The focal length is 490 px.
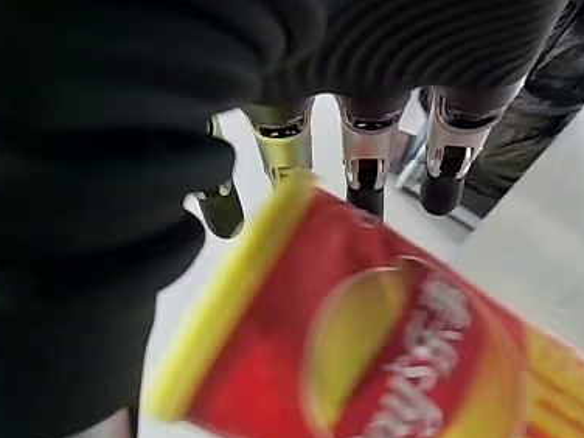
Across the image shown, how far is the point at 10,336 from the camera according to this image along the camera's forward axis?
0.158ft

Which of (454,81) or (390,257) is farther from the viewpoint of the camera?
(390,257)

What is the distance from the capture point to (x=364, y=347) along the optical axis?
14.1 centimetres

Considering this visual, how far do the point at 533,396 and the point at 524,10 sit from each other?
0.316 ft

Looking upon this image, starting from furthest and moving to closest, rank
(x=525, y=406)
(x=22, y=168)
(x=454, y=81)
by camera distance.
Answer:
1. (x=525, y=406)
2. (x=454, y=81)
3. (x=22, y=168)

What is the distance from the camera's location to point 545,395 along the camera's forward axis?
0.120 meters

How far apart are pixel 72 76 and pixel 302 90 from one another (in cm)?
4.8

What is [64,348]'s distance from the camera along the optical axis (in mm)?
52

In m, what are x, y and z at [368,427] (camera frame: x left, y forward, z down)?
(-0.022, 0.132, 0.060)

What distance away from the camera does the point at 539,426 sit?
0.117 m

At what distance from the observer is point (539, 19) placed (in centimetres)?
8.1

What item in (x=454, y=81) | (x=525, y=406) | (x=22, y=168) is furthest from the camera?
(x=525, y=406)

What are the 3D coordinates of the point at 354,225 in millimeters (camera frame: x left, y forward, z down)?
(-19, 147, 2)

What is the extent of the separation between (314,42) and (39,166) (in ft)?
0.111

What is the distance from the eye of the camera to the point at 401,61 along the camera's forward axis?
3.01 inches

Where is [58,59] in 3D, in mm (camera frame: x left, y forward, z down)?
(18, 43, -12)

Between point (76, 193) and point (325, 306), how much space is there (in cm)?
10.4

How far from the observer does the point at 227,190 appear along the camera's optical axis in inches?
9.01

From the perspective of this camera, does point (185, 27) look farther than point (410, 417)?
No

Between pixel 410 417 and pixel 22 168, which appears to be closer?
pixel 22 168

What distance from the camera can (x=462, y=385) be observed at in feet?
0.430

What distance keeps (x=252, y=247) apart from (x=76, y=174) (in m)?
0.095

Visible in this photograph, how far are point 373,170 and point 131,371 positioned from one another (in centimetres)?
11.1
